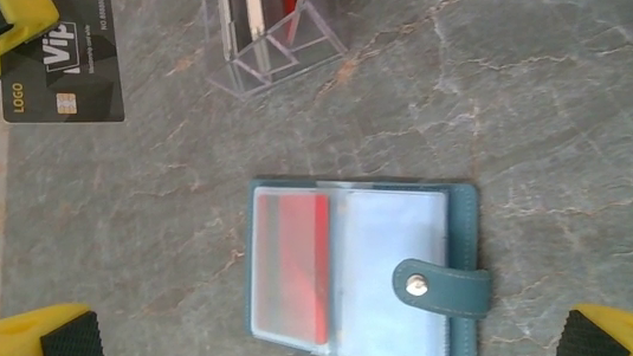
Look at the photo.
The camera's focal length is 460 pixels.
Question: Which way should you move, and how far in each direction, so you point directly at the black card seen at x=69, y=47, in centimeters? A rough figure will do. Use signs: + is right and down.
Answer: (-13, -2)

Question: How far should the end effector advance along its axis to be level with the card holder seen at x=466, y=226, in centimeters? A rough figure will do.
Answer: 12

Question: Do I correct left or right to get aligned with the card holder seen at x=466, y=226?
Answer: right

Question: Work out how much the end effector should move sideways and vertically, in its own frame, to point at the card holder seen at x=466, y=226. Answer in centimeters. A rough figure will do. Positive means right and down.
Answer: (7, 6)

